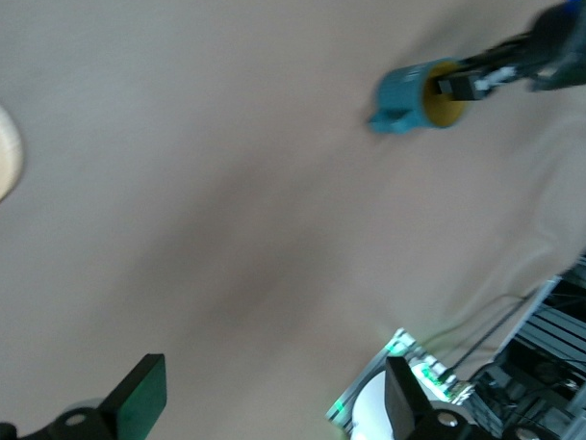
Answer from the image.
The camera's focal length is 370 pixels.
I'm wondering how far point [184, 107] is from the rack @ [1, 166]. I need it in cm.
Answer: 19.0 centimeters
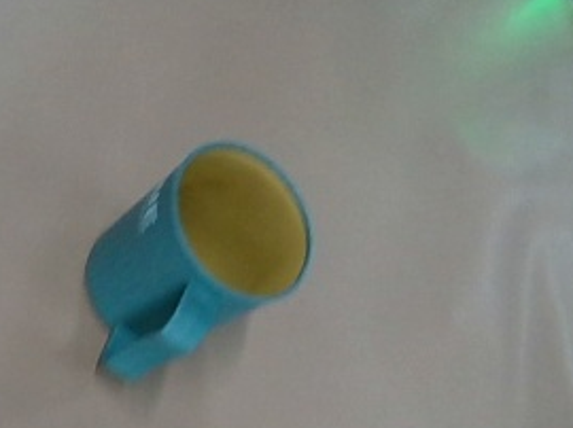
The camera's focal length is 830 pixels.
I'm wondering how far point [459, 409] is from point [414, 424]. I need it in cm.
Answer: 4.9 centimeters
